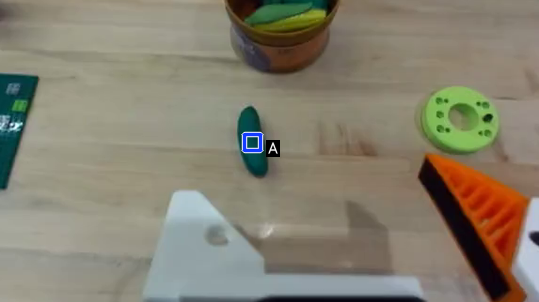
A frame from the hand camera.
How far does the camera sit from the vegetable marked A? 0.411 m
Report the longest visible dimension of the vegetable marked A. 0.090 m
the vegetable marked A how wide 0.033 m
